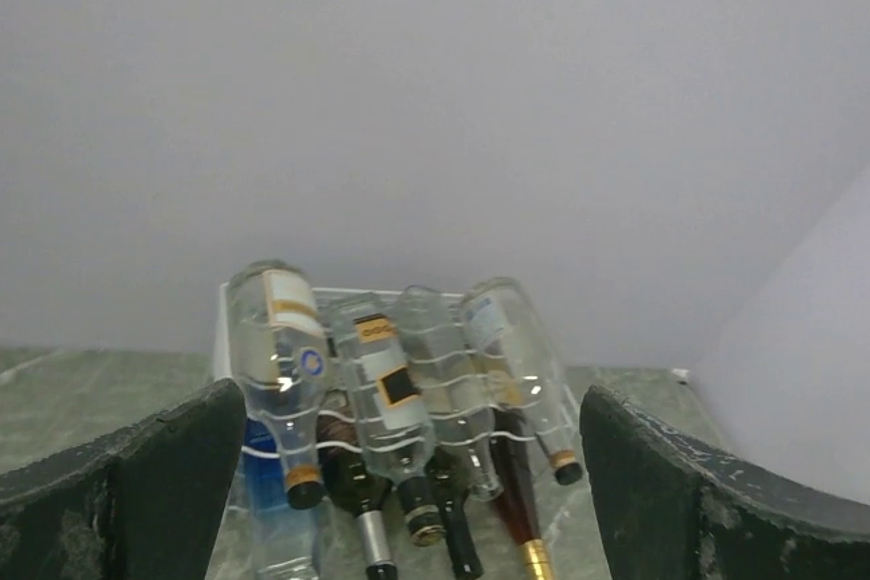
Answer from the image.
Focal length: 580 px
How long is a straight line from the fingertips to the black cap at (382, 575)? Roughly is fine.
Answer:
44 centimeters
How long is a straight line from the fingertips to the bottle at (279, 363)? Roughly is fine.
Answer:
39 centimeters
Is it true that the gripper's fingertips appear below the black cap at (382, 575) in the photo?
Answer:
no
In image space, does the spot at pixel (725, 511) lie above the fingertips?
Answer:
no
